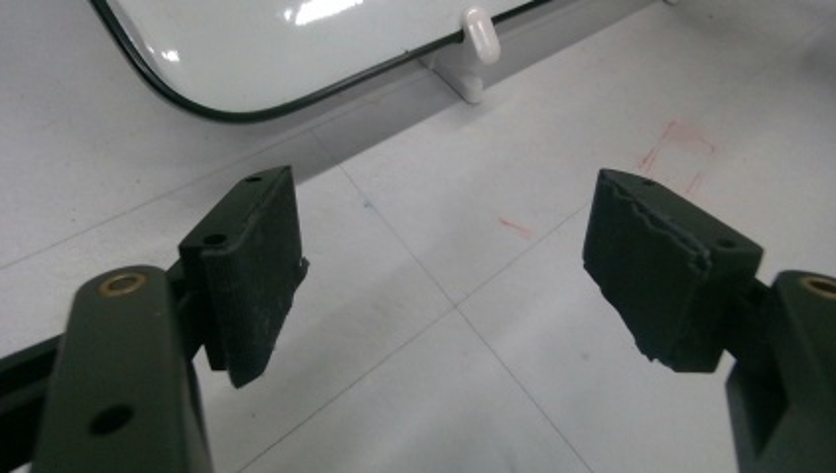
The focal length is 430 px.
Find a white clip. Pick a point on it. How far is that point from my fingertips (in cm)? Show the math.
Where the fingertips would meet: at (437, 218), depth: about 10.8 cm
White clip: at (454, 64), depth: about 18.7 cm
Forward = object depth - fingertip depth = 18.7 - 10.8 = 7.9 cm
Right of the fingertips: about 1.1 cm
Down from the fingertips: about -7.1 cm
Total distance = sqrt(forward^2 + right^2 + down^2) = sqrt(7.9^2 + 1.1^2 + (-7.1)^2) = 10.7 cm
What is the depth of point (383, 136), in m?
0.179
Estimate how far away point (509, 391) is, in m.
0.137
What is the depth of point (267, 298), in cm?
8.2
